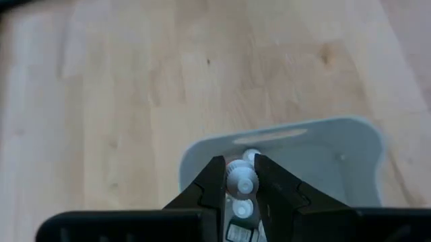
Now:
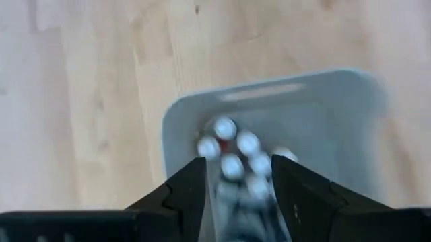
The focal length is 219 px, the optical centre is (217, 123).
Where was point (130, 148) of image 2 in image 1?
[141, 189]
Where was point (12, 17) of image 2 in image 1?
[42, 65]
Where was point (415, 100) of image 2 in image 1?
[413, 145]
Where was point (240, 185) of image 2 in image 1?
[252, 230]
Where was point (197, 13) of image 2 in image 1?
[209, 64]
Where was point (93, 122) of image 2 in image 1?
[106, 161]
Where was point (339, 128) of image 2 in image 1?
[345, 171]
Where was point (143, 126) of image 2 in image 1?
[154, 167]
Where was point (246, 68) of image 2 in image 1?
[254, 113]
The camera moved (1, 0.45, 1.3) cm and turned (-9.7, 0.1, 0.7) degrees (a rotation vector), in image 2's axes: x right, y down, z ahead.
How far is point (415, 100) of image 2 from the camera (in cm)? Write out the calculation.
In image 1: (413, 145)
Lens distortion: small
With the camera's turn undone = (413, 145) rotated by (9.7, -0.1, -0.7) degrees = (412, 105)
Disparity in y = 105 − 100 = 5 px, too small to triangulate
Depth by eye ≈ 18.2 cm
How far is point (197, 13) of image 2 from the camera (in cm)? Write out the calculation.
In image 1: (209, 64)
Lens distortion: small
With the camera's turn undone = (209, 64) rotated by (9.7, -0.1, -0.7) degrees = (207, 22)
Disparity in x = 207 − 197 = 10 px
Pixels from centre = 207 − 217 = -10 px
Depth = (focal length × move right − pixels from centre × move ahead) ÷ disparity = (219 × 1 − (-10) × 1.3) ÷ 10 = (219 − (-13)) ÷ 10 = 232 ÷ 10 = 23.2 cm
